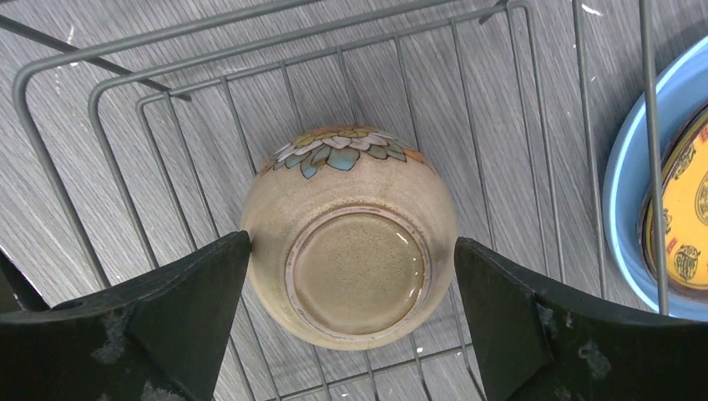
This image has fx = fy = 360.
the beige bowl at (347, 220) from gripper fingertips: 17 millimetres
